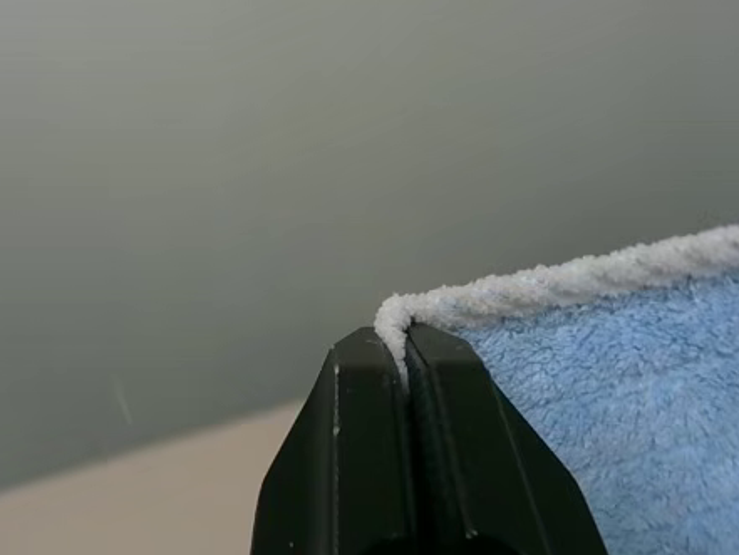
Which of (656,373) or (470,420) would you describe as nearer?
(470,420)

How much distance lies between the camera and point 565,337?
102mm

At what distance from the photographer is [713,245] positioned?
0.10 m

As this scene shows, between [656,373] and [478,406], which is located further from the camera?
[656,373]

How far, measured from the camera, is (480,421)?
72 mm

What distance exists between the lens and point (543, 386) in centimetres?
10.1

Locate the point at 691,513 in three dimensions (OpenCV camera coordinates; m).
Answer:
(0.048, 0.036, 0.101)

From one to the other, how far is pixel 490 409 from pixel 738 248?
2.20 inches

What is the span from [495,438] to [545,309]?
3.5 centimetres

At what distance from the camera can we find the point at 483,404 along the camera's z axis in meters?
0.07

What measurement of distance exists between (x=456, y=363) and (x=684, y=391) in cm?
4.5

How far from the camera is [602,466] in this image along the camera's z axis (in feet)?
0.33

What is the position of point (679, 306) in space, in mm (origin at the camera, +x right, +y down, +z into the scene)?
(48, 4, 105)

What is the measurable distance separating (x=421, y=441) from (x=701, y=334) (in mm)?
56

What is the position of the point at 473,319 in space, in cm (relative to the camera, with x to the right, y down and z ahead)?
(1.5, 0.6, 9.5)

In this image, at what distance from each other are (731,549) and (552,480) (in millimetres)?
52

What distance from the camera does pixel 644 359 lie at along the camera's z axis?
104 mm

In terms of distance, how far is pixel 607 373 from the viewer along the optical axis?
103 mm

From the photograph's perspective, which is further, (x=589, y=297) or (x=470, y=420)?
(x=589, y=297)

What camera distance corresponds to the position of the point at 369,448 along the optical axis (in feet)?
0.22
